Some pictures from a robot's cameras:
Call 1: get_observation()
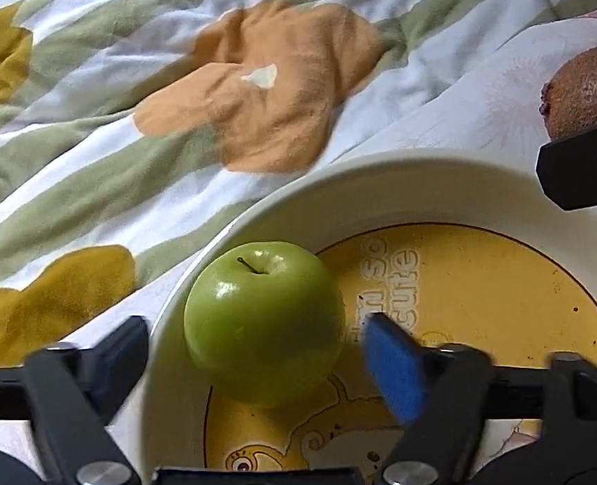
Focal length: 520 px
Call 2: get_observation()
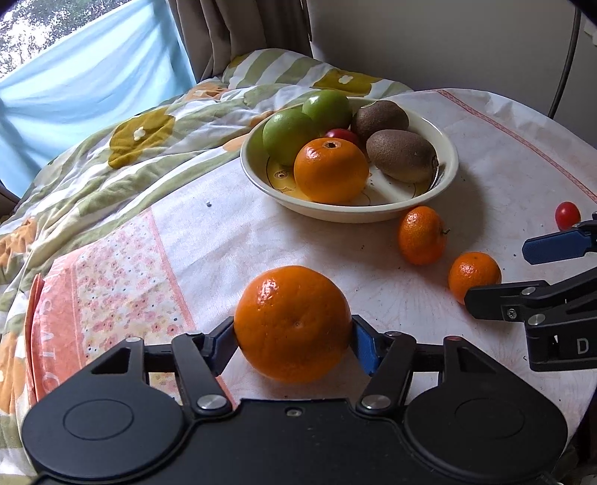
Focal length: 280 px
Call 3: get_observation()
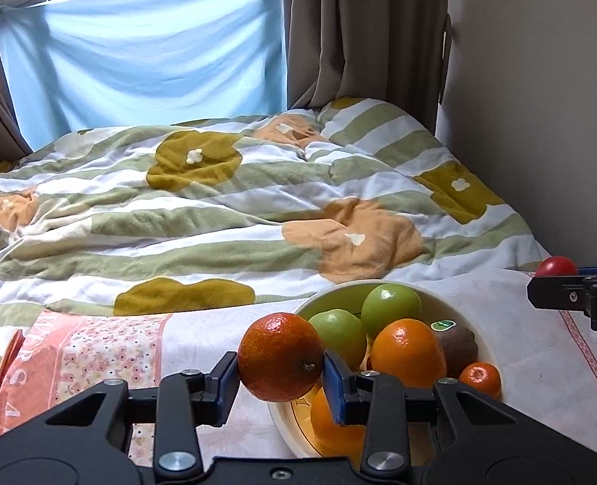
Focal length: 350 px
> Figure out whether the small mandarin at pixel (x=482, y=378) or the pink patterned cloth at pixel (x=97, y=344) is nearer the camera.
the small mandarin
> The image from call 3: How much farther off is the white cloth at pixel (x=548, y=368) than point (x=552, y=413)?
~0.040 m
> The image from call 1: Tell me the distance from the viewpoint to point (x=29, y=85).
~0.592 m
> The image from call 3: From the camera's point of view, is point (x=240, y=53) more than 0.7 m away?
yes
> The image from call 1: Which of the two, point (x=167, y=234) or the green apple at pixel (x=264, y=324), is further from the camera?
point (x=167, y=234)
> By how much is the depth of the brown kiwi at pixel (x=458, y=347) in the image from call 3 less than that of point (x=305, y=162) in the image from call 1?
0.230 m
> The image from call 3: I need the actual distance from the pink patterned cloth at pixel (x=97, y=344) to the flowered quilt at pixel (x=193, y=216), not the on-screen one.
~0.468 m
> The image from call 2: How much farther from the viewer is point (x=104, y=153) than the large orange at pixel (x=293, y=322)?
~0.608 m
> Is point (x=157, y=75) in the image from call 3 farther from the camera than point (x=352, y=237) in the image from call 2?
yes
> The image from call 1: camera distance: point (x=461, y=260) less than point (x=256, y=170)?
yes
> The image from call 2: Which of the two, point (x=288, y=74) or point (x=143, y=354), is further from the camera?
point (x=288, y=74)
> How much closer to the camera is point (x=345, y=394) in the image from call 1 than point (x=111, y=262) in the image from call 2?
0.043 m
